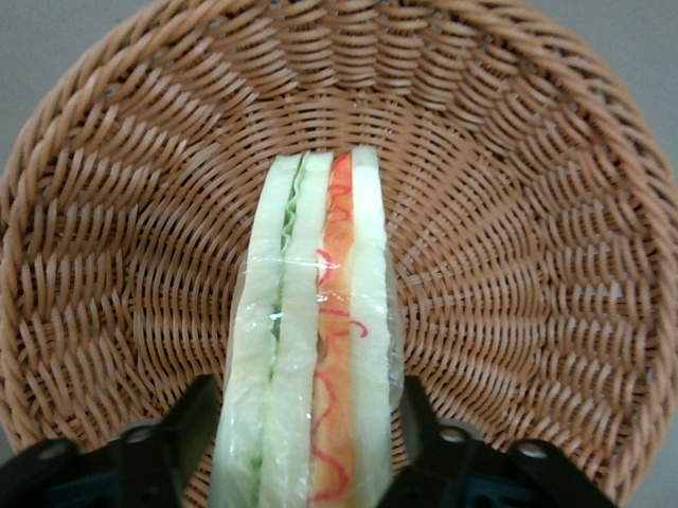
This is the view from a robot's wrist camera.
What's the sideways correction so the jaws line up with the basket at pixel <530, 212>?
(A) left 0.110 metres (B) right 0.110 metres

B

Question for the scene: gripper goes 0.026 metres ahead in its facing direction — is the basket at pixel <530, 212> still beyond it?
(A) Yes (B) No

A

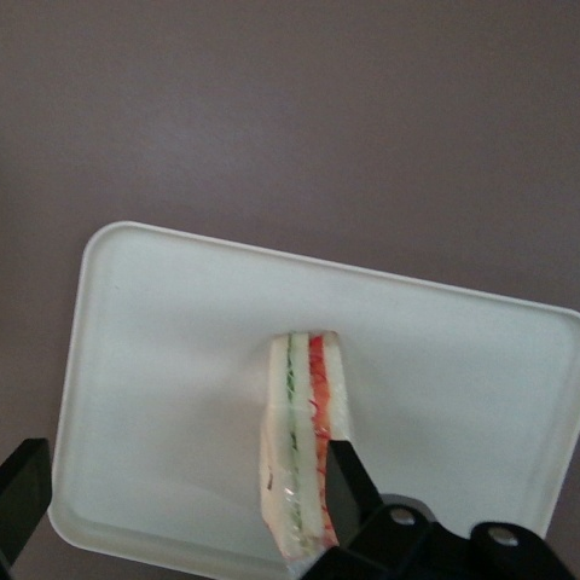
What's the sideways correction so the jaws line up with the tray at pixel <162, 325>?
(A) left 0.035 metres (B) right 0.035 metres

A

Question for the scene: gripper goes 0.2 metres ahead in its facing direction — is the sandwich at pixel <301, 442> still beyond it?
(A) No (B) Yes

A

